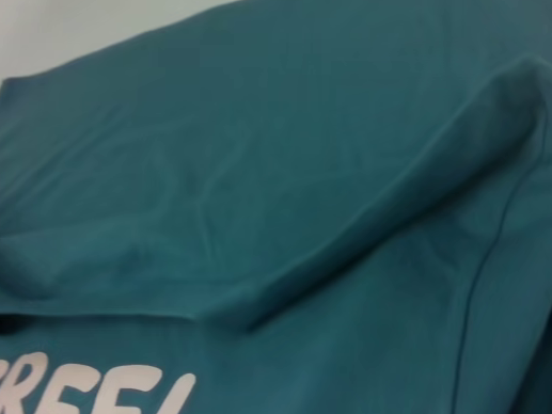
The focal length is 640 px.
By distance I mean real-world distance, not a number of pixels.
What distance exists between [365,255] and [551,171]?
85 millimetres

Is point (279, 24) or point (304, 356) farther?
point (279, 24)

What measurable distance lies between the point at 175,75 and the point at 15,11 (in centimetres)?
43.9

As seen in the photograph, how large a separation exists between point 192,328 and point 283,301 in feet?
0.17

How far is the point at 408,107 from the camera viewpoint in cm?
35.0

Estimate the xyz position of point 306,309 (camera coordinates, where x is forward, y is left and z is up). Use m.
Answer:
(0.290, -0.014, -0.046)

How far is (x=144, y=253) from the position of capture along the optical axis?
0.38m

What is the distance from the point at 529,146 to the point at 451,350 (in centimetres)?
10.1

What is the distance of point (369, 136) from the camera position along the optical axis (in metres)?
0.35

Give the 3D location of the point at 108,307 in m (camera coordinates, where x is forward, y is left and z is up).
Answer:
(0.358, 0.093, -0.056)

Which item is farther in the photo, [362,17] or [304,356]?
[362,17]

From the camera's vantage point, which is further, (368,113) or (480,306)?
(368,113)

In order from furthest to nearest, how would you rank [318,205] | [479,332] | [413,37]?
[413,37] > [318,205] > [479,332]

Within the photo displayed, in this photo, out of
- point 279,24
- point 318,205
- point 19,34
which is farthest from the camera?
point 19,34

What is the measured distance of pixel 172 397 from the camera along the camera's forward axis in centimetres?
29.4

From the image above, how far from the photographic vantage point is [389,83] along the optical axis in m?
0.37

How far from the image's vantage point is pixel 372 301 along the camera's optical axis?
0.899ft

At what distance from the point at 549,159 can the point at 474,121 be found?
0.04 meters

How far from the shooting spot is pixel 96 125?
515 millimetres

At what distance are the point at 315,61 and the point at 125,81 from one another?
19.1 centimetres

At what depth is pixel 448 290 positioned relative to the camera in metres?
0.26

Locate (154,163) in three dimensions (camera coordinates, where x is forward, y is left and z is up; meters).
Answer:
(0.437, 0.082, 0.029)

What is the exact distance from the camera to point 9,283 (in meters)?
0.42
